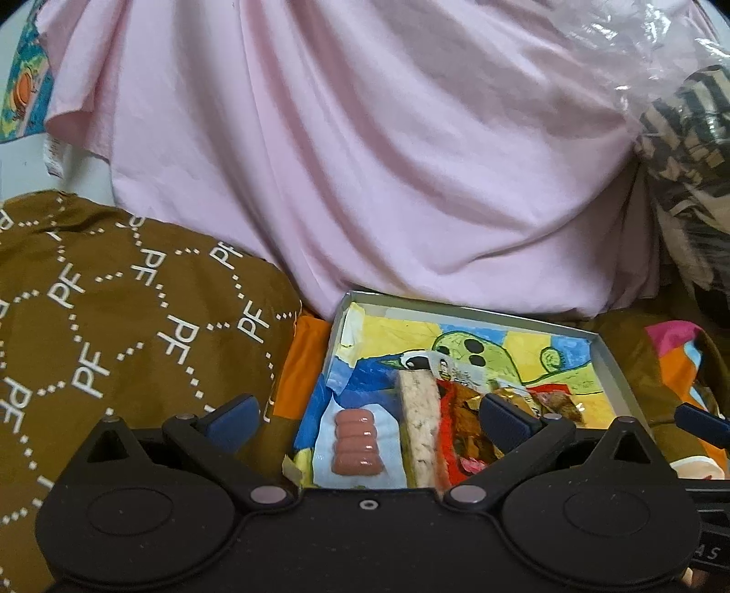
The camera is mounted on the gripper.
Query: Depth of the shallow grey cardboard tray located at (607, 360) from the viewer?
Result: 14.3 inches
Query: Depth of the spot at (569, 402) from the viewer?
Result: 11.8 inches
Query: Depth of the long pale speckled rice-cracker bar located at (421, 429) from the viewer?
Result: 10.3 inches
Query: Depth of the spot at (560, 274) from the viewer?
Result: 16.9 inches
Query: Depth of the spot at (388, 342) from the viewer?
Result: 14.9 inches
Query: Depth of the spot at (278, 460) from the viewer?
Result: 9.6 inches
